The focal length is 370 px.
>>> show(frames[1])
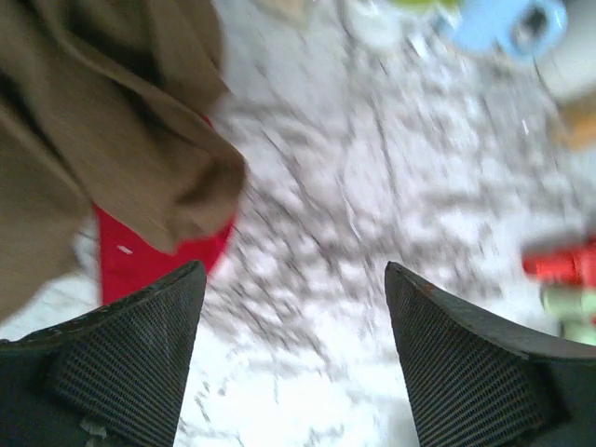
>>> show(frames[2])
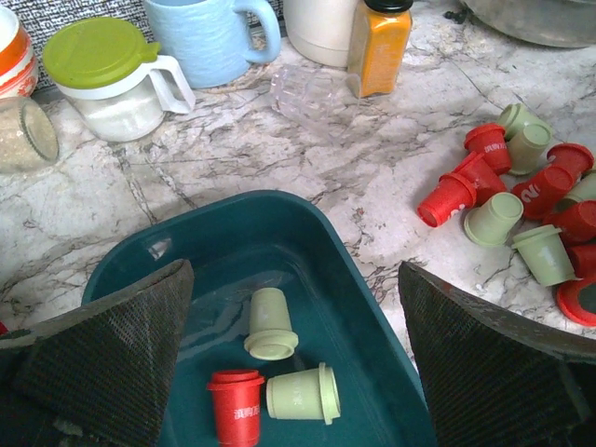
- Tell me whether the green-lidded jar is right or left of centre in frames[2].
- left
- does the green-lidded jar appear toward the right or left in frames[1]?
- right
